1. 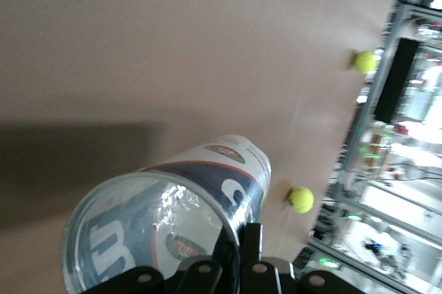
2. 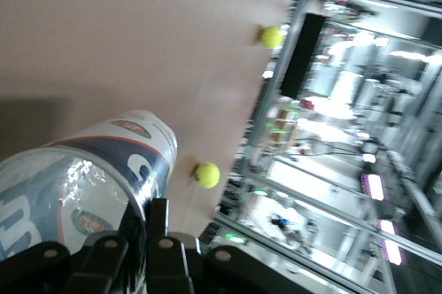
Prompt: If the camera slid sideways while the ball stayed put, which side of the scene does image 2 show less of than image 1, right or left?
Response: left

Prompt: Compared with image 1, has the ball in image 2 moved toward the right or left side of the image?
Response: left

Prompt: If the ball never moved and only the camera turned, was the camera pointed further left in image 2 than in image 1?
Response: no

